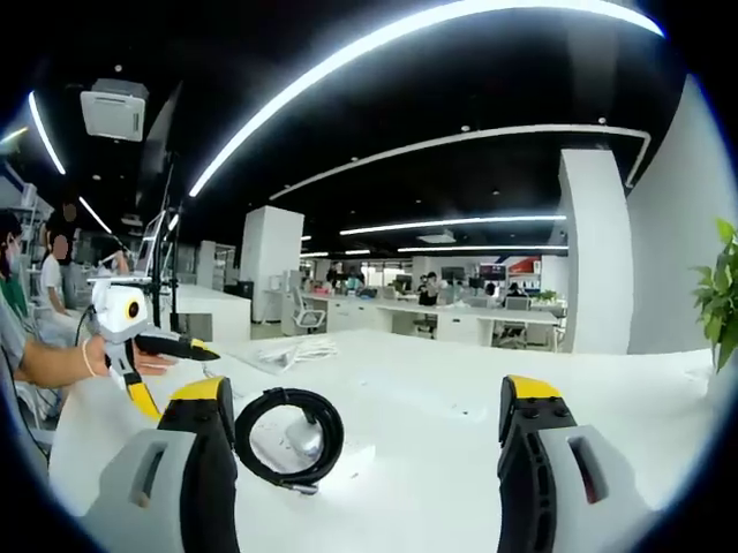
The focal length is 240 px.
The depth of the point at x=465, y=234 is 490 cm.
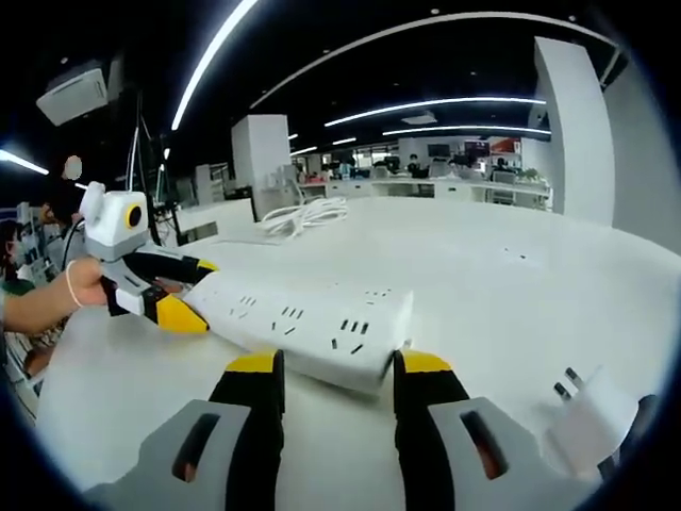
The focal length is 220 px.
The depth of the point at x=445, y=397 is 6 cm.
